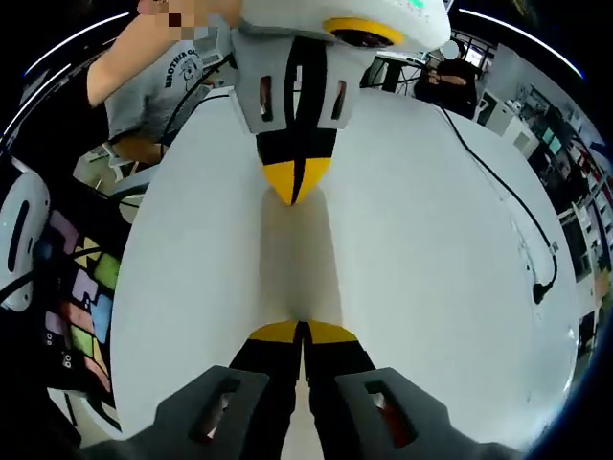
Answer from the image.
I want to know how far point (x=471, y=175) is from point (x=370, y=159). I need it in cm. 21.1 cm.
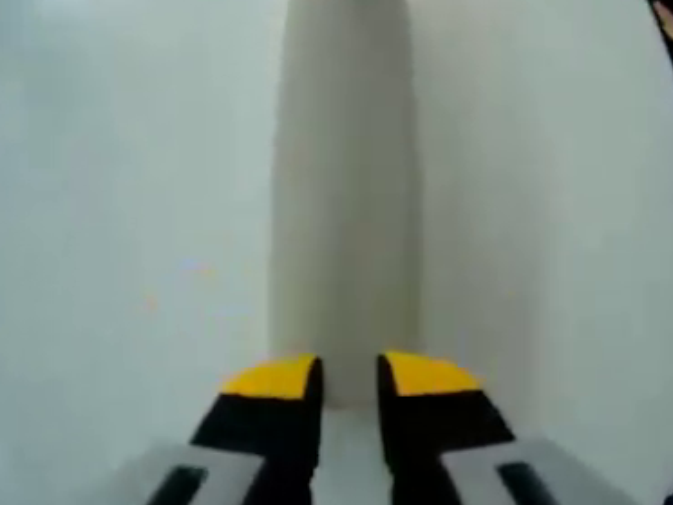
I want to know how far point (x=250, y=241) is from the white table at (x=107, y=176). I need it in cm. 10.0 cm.
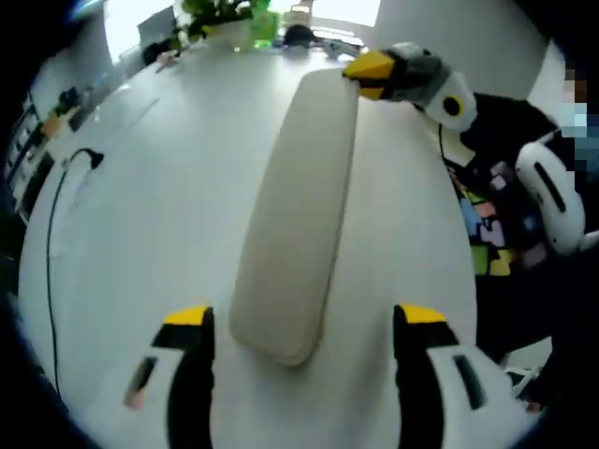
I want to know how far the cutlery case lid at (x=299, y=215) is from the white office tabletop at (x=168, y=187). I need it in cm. 16.5 cm.
